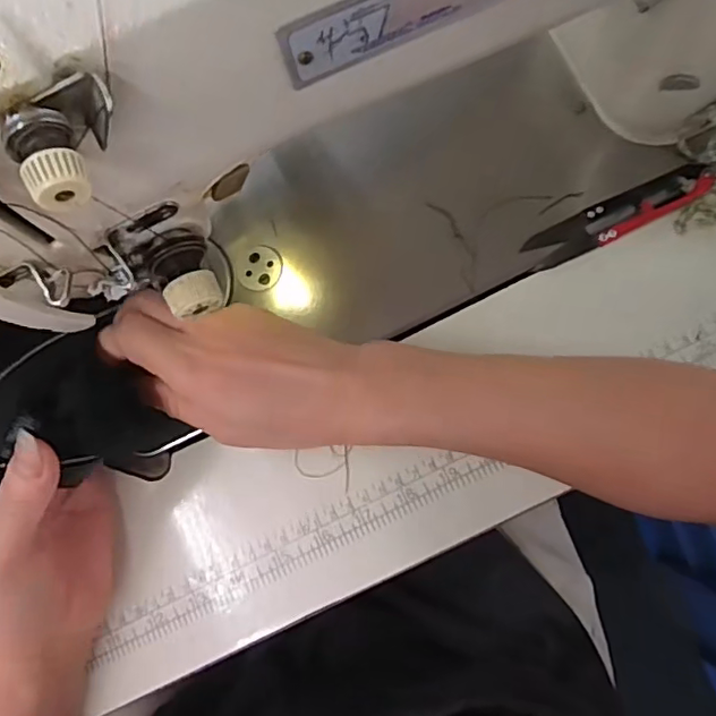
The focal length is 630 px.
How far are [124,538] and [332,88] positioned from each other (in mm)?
275

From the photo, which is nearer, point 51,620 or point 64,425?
point 64,425

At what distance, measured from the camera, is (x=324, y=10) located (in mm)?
171

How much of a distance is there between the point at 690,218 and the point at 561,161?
10.4cm

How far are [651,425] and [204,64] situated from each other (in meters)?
0.233

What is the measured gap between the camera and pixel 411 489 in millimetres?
344

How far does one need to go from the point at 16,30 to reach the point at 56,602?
0.253m

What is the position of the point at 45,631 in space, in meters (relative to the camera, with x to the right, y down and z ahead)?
(-0.149, 0.132, 0.298)

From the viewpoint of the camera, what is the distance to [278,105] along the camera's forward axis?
0.638 ft

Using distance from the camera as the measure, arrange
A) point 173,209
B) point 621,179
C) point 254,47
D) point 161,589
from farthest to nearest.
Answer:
point 621,179
point 161,589
point 173,209
point 254,47

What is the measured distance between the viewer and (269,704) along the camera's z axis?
0.485m

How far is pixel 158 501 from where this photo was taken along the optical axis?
14.13 inches

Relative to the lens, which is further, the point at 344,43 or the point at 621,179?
the point at 621,179

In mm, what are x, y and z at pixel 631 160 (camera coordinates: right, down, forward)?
(167, -120, 390)

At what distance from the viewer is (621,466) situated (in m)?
0.291

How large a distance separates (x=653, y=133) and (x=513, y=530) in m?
0.287

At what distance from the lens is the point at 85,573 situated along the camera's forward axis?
0.322m

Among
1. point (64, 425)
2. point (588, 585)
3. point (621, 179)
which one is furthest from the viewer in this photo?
point (588, 585)

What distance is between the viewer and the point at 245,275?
0.374 meters

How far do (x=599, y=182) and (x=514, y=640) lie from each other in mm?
322

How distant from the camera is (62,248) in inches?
8.58

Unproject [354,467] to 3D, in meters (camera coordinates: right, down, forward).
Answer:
(-0.002, 0.062, 0.349)

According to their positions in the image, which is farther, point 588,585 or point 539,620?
point 588,585
